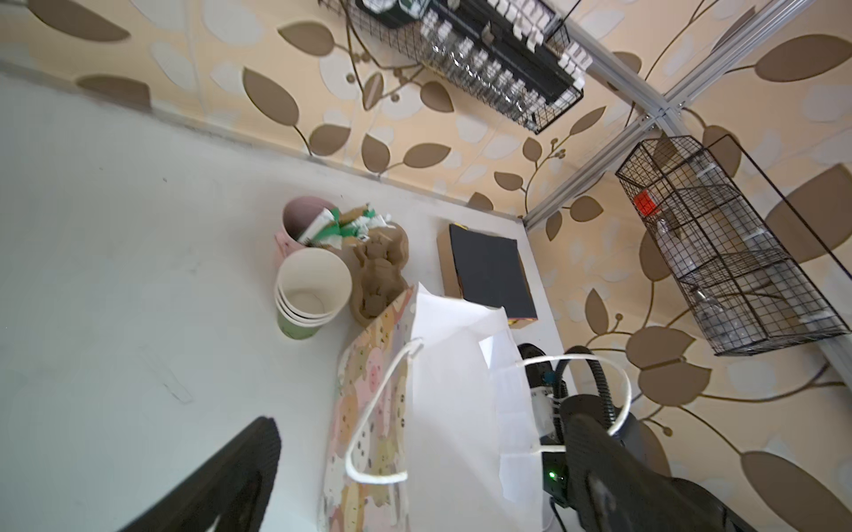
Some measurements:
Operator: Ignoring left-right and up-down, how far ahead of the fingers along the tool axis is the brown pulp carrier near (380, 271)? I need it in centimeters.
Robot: 40.8
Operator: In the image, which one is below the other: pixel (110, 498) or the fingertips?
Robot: pixel (110, 498)
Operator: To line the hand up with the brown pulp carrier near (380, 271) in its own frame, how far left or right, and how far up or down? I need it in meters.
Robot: left by 0.074 / down by 0.157
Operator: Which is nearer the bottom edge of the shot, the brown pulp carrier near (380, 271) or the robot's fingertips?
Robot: the robot's fingertips
